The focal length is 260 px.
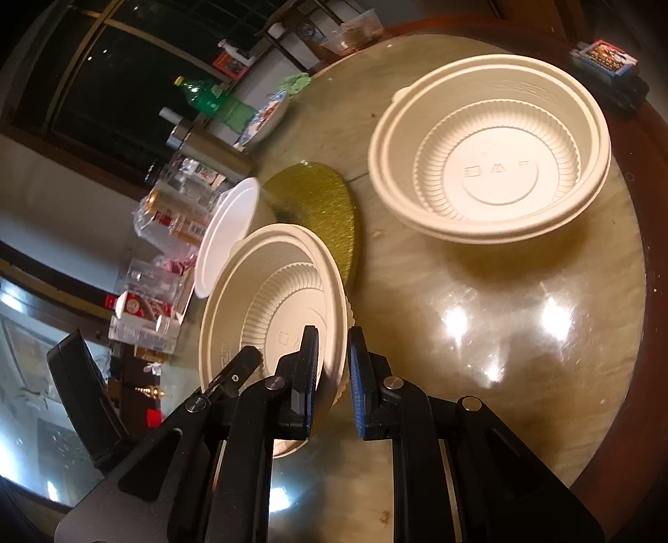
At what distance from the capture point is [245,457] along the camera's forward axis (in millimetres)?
48

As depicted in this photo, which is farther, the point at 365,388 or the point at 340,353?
the point at 340,353

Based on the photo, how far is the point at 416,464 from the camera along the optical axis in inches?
1.82

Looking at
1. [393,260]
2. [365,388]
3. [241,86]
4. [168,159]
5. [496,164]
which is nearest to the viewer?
[365,388]

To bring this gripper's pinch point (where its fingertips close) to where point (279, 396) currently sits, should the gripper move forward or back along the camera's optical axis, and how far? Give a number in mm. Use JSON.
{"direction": "back", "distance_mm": 54}

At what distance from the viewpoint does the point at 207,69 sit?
3.293 feet

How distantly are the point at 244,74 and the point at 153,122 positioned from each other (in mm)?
622

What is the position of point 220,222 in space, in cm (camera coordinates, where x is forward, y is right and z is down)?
(32.6, -15.1, -6.9)

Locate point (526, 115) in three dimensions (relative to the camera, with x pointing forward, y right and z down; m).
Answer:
(0.112, 0.134, -0.108)

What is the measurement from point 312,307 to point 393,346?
0.216ft

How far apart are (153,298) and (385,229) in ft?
1.784

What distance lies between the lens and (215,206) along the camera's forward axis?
56.2 centimetres

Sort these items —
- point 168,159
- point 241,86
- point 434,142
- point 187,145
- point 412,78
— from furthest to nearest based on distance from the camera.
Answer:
point 168,159
point 241,86
point 187,145
point 412,78
point 434,142

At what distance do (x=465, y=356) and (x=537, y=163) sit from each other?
5.18 inches

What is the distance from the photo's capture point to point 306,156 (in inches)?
14.46

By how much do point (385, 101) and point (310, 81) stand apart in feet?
1.203

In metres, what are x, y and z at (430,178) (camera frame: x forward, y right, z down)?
(0.158, 0.068, -0.064)

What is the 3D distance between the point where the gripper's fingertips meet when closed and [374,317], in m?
0.078

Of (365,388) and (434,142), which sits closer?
(365,388)

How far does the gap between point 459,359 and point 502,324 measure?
3.6 centimetres

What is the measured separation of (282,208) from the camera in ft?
1.049

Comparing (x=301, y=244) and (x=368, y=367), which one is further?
(x=301, y=244)

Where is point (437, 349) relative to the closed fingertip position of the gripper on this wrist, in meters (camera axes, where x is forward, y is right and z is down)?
(0.027, 0.070, 0.014)

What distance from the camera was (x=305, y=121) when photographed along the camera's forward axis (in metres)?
0.430

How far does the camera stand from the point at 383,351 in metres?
0.184

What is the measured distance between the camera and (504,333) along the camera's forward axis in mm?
128

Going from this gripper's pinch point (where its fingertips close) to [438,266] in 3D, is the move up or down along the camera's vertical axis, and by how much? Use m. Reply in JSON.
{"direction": "up", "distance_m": 0.041}
